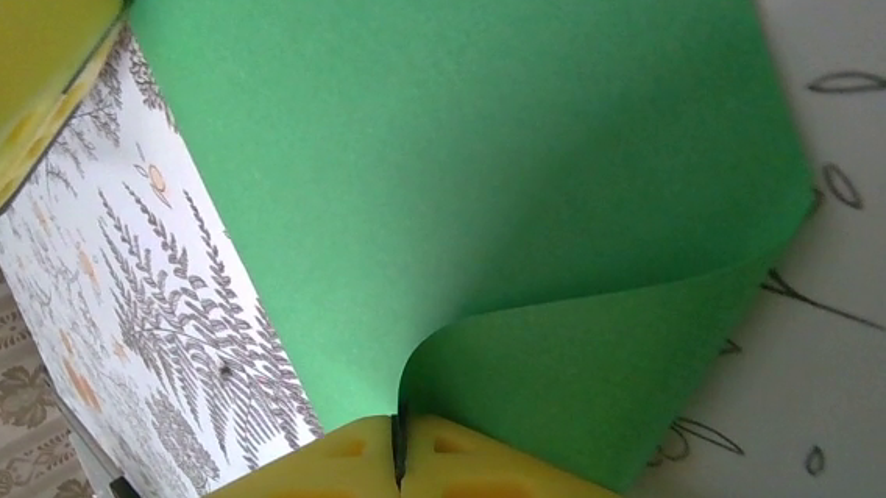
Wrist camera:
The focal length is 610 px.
Prompt: From the jaws, how far left or right is the green sheet @ (465,74)? (in m)
Response: right by 0.007m

Prompt: How far away does the green sheet @ (465,74) sit from the point where this was shot? (in m)
Response: ~0.067m

Prompt: Compute the up-down displacement of the green sheet @ (465,74) from the gripper's pointing axis in the gripper frame. (in m)
Response: up by 0.057m

